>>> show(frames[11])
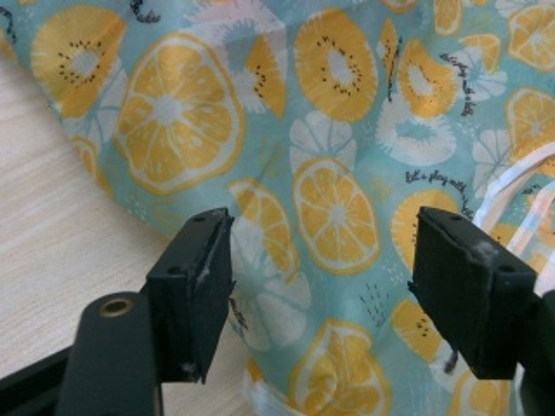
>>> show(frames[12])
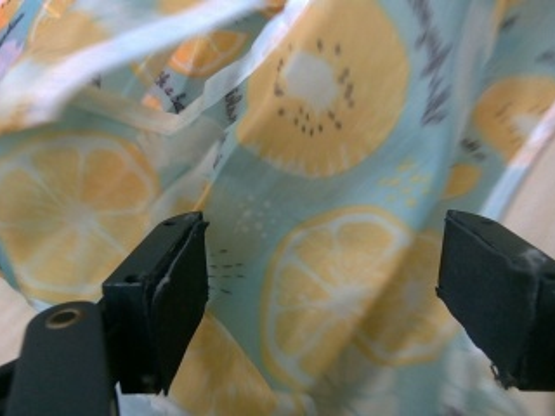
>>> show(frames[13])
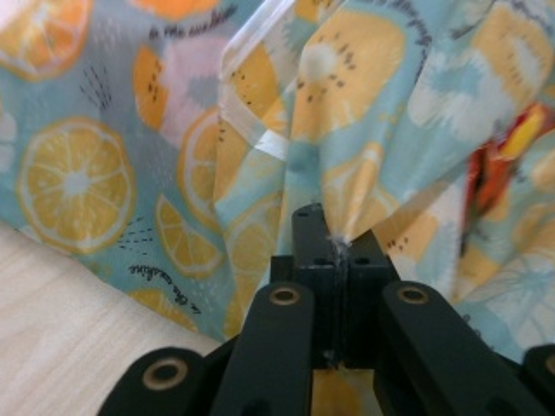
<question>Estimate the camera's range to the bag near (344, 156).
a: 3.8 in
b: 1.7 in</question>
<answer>a: 3.8 in</answer>
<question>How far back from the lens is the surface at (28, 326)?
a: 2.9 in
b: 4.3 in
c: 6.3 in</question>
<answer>c: 6.3 in</answer>
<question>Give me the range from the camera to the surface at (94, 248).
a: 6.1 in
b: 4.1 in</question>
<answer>a: 6.1 in</answer>
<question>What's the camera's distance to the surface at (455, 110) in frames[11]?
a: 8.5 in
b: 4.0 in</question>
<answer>a: 8.5 in</answer>
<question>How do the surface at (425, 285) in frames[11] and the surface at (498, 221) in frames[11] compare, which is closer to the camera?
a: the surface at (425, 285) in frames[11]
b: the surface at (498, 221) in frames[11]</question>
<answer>a: the surface at (425, 285) in frames[11]</answer>
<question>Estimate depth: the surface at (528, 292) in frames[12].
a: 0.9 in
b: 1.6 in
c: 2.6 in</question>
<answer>c: 2.6 in</answer>
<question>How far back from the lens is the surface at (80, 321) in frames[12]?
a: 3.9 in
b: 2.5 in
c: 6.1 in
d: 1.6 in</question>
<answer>b: 2.5 in</answer>
